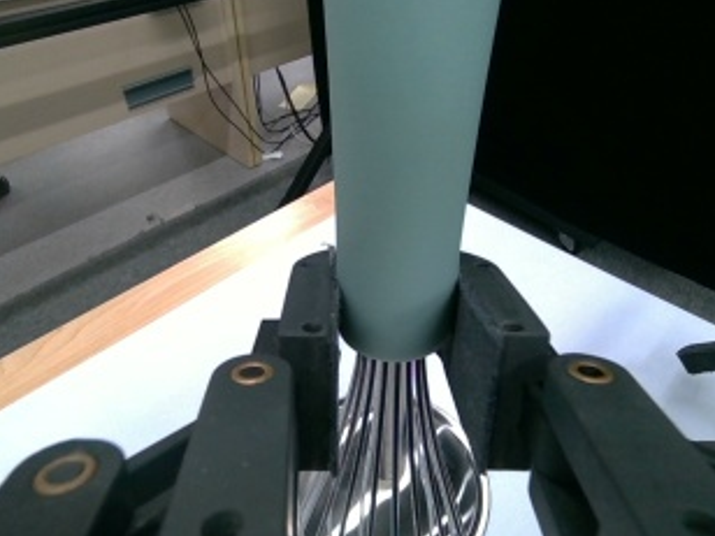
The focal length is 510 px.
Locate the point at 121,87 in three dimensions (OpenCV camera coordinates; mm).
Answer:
(-641, -493, 1339)

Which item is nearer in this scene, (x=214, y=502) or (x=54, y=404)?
(x=214, y=502)

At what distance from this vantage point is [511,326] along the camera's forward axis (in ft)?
0.260

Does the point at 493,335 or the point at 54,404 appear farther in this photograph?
the point at 54,404

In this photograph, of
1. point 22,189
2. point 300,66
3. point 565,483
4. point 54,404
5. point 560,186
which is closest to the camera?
point 565,483

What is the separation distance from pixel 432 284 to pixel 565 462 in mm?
34

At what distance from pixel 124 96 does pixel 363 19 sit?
1.505 meters

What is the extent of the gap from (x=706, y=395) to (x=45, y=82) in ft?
4.706

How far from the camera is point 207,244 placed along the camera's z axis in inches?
59.81

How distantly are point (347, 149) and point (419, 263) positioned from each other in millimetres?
23

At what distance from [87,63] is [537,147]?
1.130 meters

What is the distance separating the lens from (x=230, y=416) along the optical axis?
62mm

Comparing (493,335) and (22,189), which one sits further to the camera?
(22,189)

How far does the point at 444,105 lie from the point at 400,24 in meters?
0.013

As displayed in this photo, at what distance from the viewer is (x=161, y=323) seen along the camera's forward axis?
0.462m

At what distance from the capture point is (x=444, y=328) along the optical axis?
0.097 metres

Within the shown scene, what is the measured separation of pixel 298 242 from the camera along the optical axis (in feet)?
1.795

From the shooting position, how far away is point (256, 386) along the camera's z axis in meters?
0.068

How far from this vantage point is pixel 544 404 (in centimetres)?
7.2

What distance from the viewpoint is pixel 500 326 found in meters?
0.079

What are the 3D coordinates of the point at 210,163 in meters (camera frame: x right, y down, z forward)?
(-0.545, -0.386, 1.837)

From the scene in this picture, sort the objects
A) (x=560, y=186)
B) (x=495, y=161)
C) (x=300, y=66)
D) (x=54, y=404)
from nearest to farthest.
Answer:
(x=54, y=404)
(x=560, y=186)
(x=495, y=161)
(x=300, y=66)

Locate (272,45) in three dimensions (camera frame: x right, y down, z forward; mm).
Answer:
(-270, -709, 1584)
